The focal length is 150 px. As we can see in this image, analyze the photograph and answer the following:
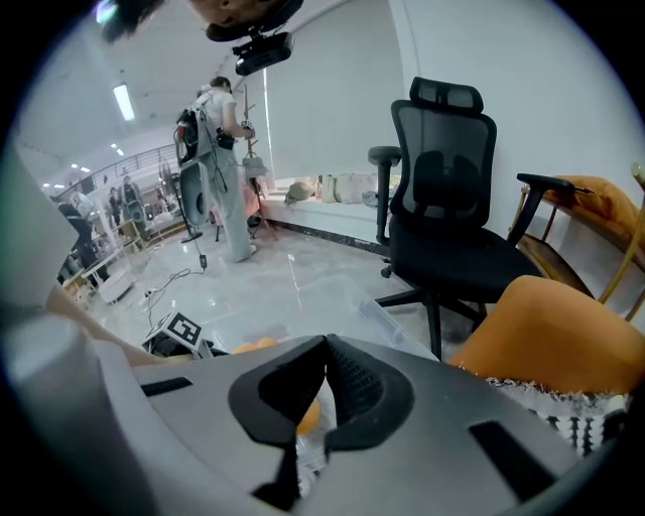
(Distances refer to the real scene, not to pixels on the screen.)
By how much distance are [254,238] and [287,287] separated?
1.205 m

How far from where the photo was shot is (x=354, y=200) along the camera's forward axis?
1291mm

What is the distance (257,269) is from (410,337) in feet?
4.054

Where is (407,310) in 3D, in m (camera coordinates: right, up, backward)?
(0.448, -0.282, -0.774)

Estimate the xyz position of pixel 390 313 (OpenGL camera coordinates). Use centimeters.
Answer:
(34.4, -29.1, -77.4)

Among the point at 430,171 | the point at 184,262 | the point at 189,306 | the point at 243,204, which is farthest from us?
the point at 184,262

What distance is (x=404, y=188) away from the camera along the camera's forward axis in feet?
2.147

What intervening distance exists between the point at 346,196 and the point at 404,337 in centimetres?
123.2

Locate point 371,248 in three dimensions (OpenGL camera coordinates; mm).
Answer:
(397, 109, -1343)

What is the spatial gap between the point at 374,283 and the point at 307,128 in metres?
1.733

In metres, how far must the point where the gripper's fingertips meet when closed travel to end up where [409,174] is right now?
0.793

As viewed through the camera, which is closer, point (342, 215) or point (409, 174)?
point (409, 174)

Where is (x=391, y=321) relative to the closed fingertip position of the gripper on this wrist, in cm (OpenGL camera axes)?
(19.0, -12.2, -29.3)

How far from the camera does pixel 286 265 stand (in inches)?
50.70

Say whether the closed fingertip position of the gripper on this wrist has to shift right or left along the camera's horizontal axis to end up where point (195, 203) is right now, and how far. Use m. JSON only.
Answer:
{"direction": "left", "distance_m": 1.007}

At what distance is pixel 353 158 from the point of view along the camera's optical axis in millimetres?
1263

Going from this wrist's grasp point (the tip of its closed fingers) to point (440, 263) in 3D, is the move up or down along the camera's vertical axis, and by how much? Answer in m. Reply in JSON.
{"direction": "up", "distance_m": 0.045}

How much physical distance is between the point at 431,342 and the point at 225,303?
1.205 m

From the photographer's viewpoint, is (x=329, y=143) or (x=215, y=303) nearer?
(x=215, y=303)

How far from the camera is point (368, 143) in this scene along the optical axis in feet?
3.633

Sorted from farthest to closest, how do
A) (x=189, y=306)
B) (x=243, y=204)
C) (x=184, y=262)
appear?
(x=184, y=262) > (x=243, y=204) > (x=189, y=306)

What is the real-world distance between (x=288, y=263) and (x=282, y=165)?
1.478 metres

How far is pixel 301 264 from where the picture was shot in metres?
1.280

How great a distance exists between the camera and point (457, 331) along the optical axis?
0.578 meters

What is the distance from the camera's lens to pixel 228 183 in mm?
1017

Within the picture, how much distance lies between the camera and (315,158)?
4.923 feet

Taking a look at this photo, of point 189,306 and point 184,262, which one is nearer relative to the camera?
point 189,306
